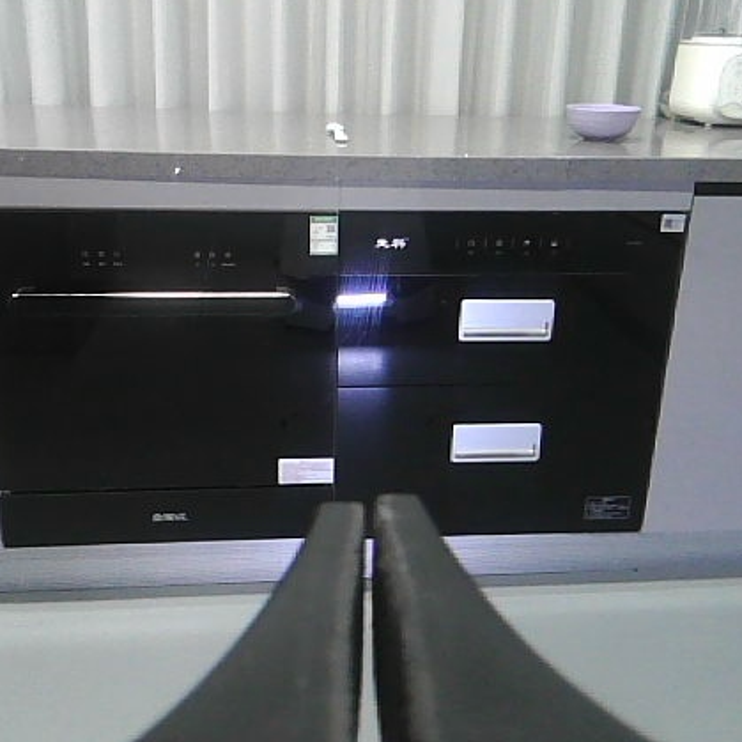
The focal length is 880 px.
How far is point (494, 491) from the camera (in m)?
1.62
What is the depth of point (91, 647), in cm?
149.9
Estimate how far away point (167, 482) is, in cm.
154.6
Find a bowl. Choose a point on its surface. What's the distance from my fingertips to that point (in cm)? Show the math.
Where the fingertips would meet: pixel (364, 555), depth ≈ 12.0 cm
Bowl: pixel (597, 121), depth ≈ 155.1 cm
Ahead = object depth - fingertip depth = 155.1 - 12.0 = 143.1 cm
Right of the fingertips ≈ 41.3 cm
Down from the fingertips ≈ -40.9 cm
Total distance = √(ahead² + right² + down²) = √(143.1² + 41.3² + (-40.9)²) = 154.5 cm
